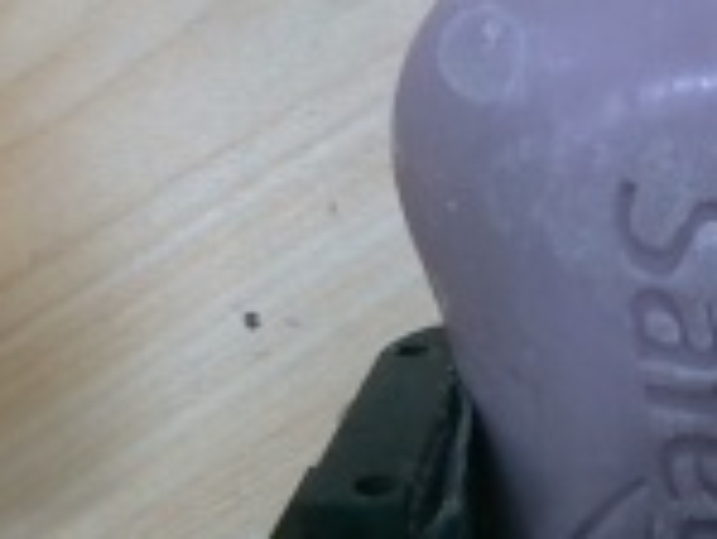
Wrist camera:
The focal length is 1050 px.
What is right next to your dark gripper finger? A pale purple soap bar
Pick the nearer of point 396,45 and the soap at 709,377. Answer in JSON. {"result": "soap at 709,377"}
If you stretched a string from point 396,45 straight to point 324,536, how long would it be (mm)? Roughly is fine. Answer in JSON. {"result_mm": 122}
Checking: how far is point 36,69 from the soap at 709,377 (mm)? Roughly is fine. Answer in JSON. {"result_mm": 149}
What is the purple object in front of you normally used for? It looks like a bar of soap, which is used for washing hands or the body.
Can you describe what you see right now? I see a close-up of a pale purple bar with letters pressed into it, beside a dark gripper finger, over a light wood-grain surface with a few small dark specks.
